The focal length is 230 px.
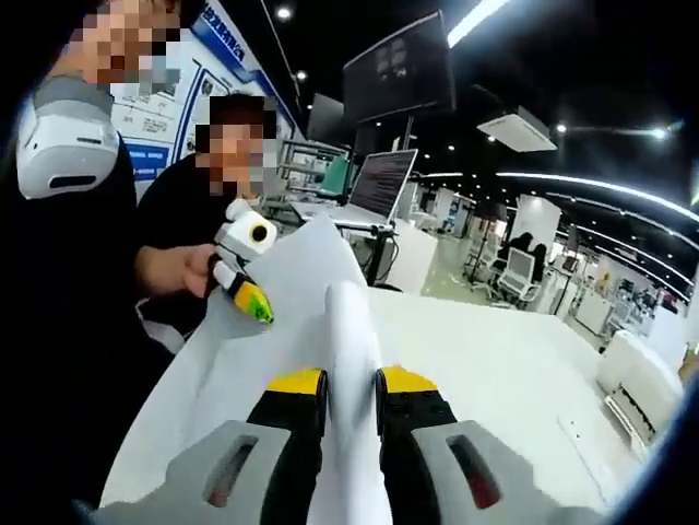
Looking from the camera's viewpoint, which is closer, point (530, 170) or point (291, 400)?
point (291, 400)

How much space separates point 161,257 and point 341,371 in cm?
36.4

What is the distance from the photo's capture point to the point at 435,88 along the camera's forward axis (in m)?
0.448

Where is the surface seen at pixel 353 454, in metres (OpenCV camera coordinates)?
(0.002, 0.097, 0.089)

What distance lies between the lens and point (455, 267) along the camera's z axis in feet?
15.335

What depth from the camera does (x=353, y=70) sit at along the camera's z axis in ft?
2.398

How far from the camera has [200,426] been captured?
0.145 m

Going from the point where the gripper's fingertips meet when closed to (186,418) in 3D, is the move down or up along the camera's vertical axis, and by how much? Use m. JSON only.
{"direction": "down", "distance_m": 0.096}

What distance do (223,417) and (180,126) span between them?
205.6 cm

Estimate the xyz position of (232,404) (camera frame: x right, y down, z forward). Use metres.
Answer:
(-0.121, 0.142, 0.182)

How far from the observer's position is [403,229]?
6.662 ft

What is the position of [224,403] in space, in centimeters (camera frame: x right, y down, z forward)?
(-13.0, 14.2, 18.1)

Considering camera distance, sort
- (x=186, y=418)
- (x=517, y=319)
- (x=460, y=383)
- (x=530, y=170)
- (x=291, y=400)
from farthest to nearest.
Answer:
1. (x=530, y=170)
2. (x=517, y=319)
3. (x=460, y=383)
4. (x=186, y=418)
5. (x=291, y=400)

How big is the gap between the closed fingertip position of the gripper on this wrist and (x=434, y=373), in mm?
247

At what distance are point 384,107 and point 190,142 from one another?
179.7cm

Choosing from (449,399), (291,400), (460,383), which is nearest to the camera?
(291,400)

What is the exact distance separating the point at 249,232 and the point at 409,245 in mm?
1856

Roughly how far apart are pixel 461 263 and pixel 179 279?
206.02 inches

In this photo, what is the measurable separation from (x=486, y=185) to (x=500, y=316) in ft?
17.787

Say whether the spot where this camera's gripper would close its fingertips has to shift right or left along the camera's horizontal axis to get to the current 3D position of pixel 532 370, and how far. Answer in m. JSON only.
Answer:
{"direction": "right", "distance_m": 0.371}

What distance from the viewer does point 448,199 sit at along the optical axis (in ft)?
15.830

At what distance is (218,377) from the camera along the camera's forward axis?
0.208m

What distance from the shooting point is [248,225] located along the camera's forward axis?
0.853 feet

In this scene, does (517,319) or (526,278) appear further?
(526,278)

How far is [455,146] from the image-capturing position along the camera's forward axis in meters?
4.132

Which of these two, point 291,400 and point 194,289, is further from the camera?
point 194,289

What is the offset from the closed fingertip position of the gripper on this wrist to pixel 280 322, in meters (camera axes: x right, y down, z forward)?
(-0.083, 0.003, 0.097)
